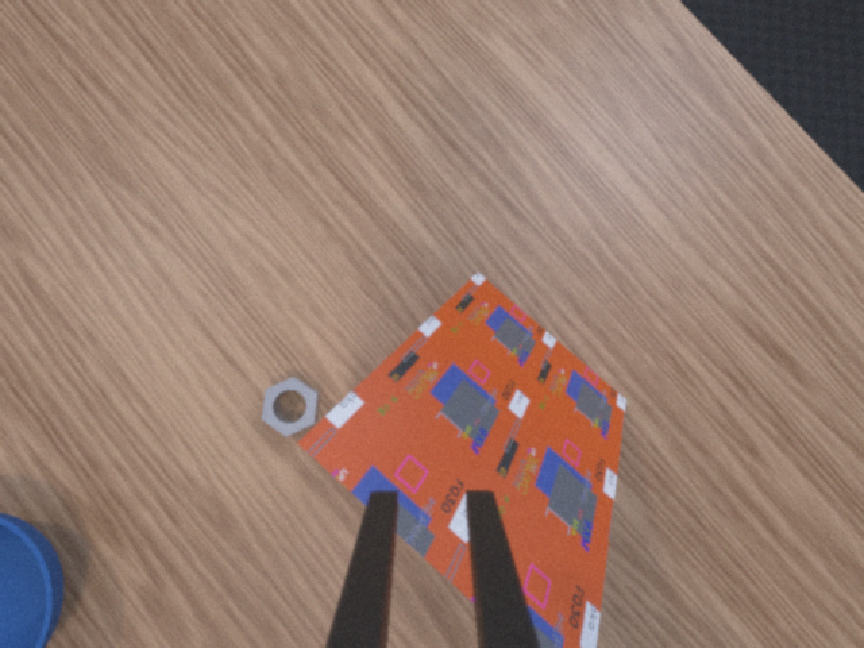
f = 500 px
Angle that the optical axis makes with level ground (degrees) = 80
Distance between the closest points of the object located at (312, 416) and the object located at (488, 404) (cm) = 1.7
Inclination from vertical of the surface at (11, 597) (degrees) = 90
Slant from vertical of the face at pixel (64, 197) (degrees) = 90
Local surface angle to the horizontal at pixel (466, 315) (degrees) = 48
